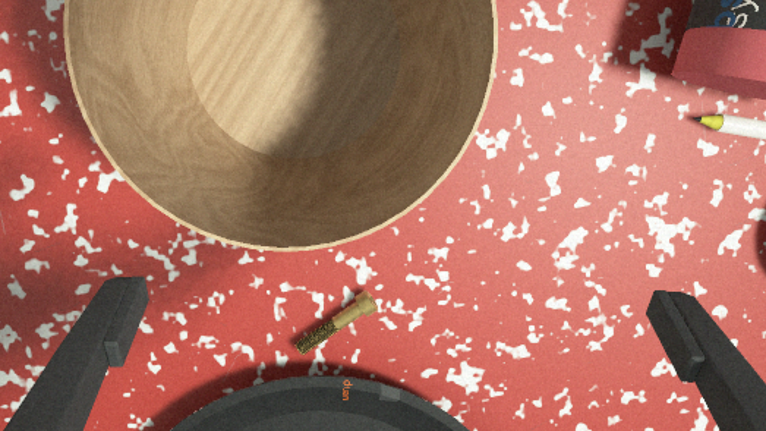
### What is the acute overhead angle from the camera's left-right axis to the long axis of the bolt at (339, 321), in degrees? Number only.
34

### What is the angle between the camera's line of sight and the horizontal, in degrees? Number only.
76

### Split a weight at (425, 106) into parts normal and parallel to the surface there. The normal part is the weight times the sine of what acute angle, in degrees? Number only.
9

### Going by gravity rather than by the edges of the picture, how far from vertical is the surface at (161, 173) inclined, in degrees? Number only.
2

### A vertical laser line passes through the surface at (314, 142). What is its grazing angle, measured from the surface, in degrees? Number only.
90

